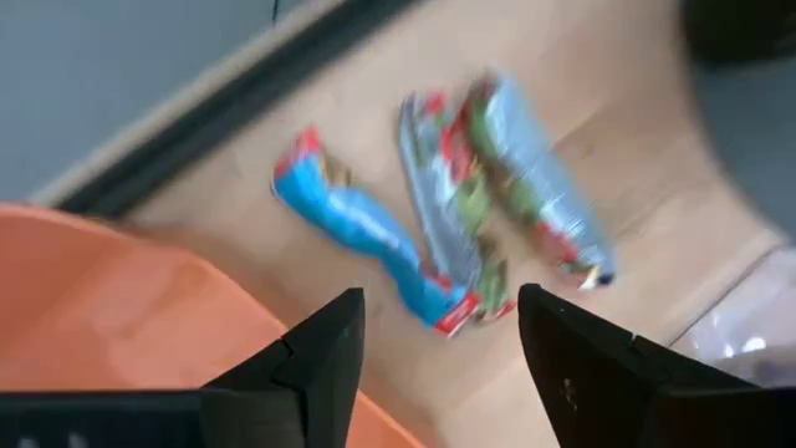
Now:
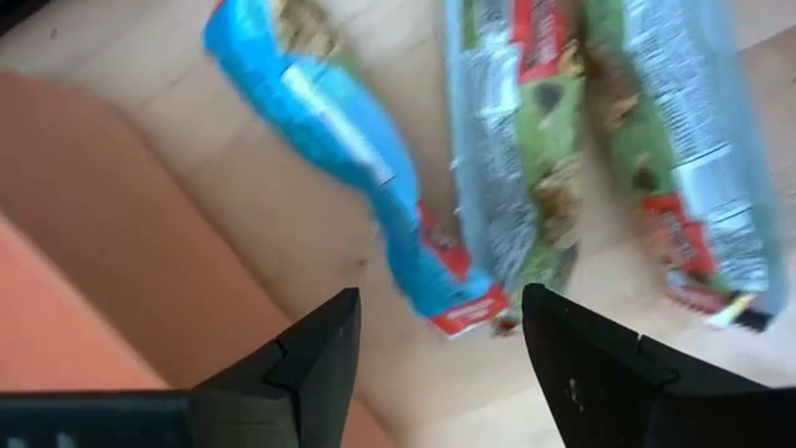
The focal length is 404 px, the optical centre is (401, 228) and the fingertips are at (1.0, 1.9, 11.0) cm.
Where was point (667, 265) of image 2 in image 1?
[557, 264]
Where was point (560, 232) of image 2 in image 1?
[494, 255]
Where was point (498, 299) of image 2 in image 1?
[471, 299]
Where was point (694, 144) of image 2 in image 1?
[547, 195]
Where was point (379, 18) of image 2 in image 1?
[368, 159]
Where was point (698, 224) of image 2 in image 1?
[562, 235]
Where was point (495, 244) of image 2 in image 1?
[460, 271]
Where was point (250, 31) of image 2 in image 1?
[308, 179]
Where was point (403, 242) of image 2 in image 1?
[412, 280]
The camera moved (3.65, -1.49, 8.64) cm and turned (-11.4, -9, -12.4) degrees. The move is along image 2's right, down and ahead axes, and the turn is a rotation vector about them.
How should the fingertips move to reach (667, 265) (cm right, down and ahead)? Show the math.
Same point in image 1: (557, 264)
Lens distortion: small
Without the rotation = (557, 264) rotated by (11.4, 9, 12.4) degrees = (630, 226)
Disparity in y = 226 − 265 = -39 px
Pixels from centre = 226 − 228 = -2 px
Depth = (focal length × move down − pixels from centre × move ahead) / disparity = (404 × (-1.49) − (-2) × 8.64) / (-39) = (-601.96 − (-17.28)) / (-39) = -584.68 / (-39) = 15.0 cm
Right of the camera = (x − centre x) × depth / focal length = (667 − 401) × 15.0 / 404 = 9.9 cm
Down from the camera = (y − centre y) × depth / focal length = (265 − 228) × 15.0 / 404 = 1.4 cm
Offset = (right, down, depth) − fingertips = (9.9, 1.4, 15.0) − (1.0, 1.9, 11.0) = (8.9, -0.5, 4.0) cm
Between the fingers? no
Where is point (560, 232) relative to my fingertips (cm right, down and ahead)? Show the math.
Same point in image 1: (494, 255)
Lens distortion: small
Without the rotation = (494, 255) rotated by (11.4, 9, 12.4) degrees = (564, 202)
Disparity in y = 202 − 232 = -30 px
Pixels from centre = 202 − 228 = -26 px
Depth = (focal length × move down − pixels from centre × move ahead) / disparity = (404 × (-1.49) − (-26) × 8.64) / (-30) = (-601.96 − (-224.64)) / (-30) = -377.32 / (-30) = 12.6 cm
Right of the camera = (x − centre x) × depth / focal length = (560 − 401) × 12.6 / 404 = 5.0 cm
Down from the camera = (y − centre y) × depth / focal length = (232 − 228) × 12.6 / 404 = 0.1 cm
Offset = (right, down, depth) − fingertips = (5.0, 0.1, 12.6) − (1.0, 1.9, 11.0) = (4.0, -1.8, 1.6) cm
Between the fingers? no
